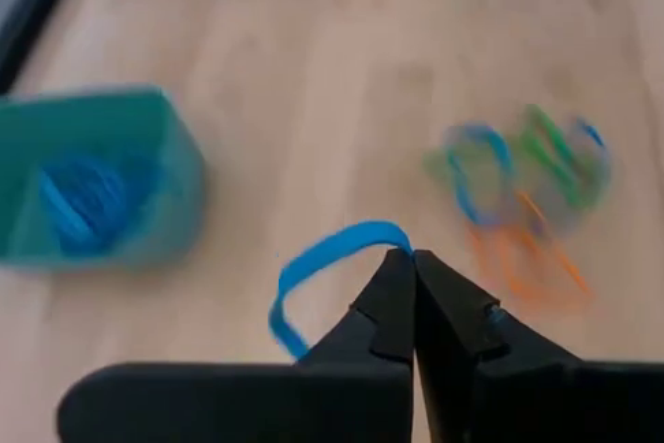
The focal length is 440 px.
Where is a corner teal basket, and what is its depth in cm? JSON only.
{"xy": [8, 136], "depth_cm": 29.5}
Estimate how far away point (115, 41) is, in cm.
37.3
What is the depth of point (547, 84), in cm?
29.9
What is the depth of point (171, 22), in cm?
37.3
